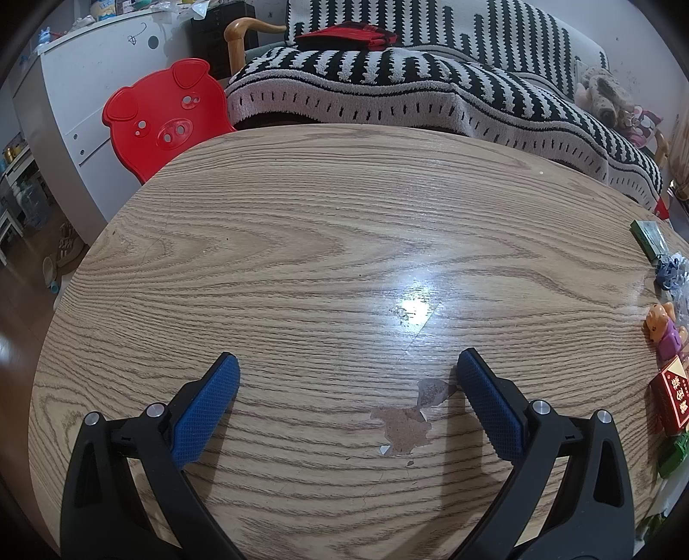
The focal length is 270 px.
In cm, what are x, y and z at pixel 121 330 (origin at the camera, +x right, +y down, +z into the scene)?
(-14.3, 3.3, 12.2)

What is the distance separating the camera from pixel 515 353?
0.376 ft

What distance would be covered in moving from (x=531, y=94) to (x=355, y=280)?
2.624 feet

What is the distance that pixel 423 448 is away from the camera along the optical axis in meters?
0.092

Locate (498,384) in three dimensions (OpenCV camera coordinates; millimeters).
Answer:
(53, 37, 77)

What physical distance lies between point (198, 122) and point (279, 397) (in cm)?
71.5

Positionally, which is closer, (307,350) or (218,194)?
(307,350)

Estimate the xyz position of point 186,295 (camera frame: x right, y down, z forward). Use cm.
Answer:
(-9.5, 1.0, 13.8)

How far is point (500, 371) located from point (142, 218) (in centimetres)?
29.3

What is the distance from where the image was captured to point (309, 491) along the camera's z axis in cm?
8.2

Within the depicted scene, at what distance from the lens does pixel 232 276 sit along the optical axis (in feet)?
0.479

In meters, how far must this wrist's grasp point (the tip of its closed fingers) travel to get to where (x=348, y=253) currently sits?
0.056

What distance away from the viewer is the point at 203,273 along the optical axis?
148mm

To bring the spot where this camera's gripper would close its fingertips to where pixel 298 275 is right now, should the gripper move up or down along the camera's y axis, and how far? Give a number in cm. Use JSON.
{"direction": "up", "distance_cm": 3.7}

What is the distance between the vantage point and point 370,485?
0.084 metres

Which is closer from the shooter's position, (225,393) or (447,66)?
(225,393)

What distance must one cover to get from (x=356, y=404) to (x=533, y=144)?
78.2 cm

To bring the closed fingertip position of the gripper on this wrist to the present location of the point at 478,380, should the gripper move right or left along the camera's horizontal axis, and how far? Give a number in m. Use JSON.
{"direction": "right", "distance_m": 0.051}

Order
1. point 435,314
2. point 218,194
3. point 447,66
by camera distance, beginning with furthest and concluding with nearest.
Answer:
1. point 447,66
2. point 218,194
3. point 435,314

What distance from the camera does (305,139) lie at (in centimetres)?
25.0

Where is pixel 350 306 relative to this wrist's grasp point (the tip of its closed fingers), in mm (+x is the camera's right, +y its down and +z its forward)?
(3, -21, 3)

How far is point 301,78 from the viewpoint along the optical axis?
518mm

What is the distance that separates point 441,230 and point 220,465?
0.183 metres

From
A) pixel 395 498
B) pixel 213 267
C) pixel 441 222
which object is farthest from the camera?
pixel 441 222

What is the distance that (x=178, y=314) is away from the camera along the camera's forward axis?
0.131m

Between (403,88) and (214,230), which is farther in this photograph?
(403,88)

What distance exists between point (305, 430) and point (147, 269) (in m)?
0.152
